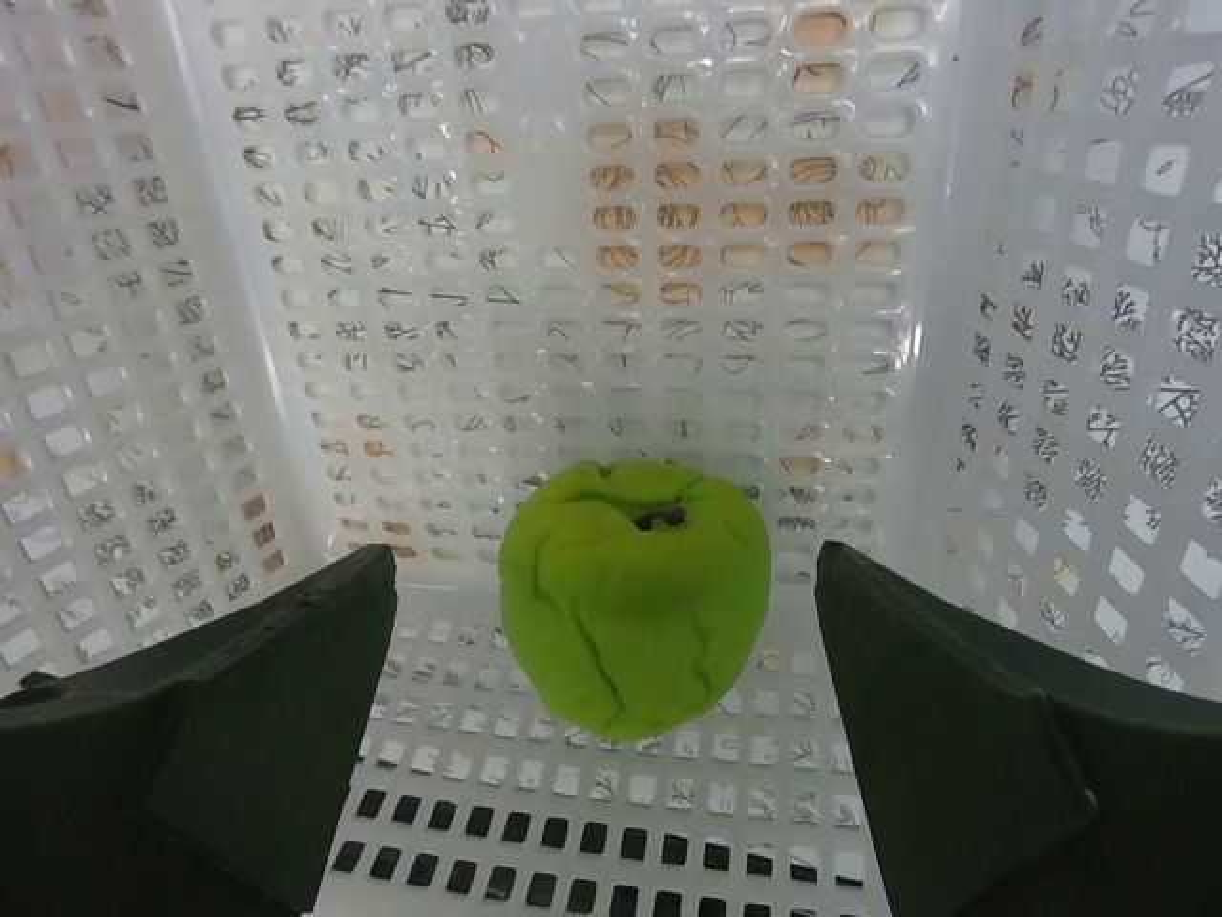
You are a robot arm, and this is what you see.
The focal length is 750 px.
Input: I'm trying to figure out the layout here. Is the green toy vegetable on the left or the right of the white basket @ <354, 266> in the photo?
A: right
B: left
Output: A
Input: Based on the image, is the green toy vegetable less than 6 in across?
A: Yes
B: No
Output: A
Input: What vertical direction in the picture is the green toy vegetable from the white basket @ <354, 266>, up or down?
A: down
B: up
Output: A
